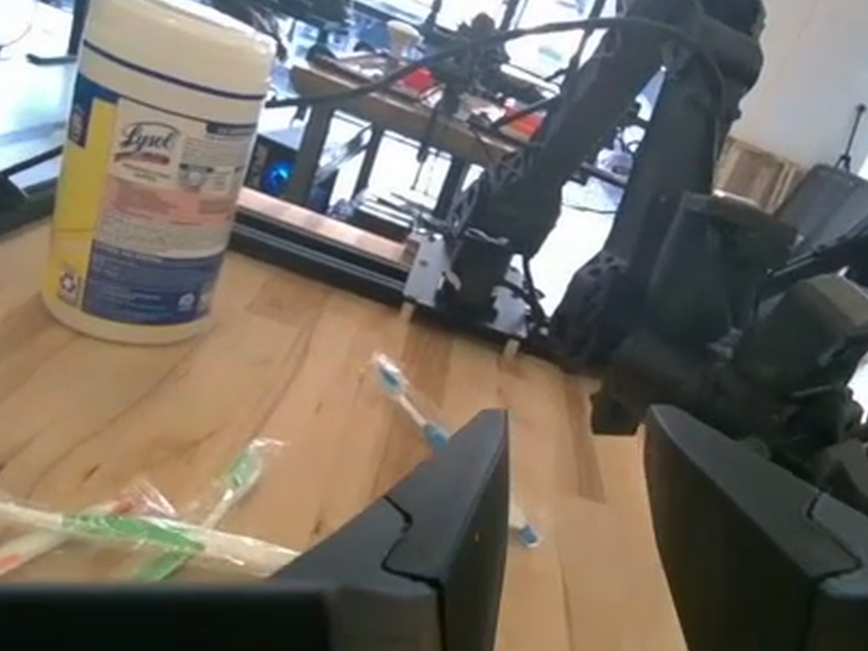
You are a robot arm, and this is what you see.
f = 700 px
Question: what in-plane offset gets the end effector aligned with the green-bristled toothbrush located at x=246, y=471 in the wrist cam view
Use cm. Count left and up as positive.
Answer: 16.7, -16.8

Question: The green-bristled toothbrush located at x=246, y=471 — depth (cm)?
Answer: 39.5

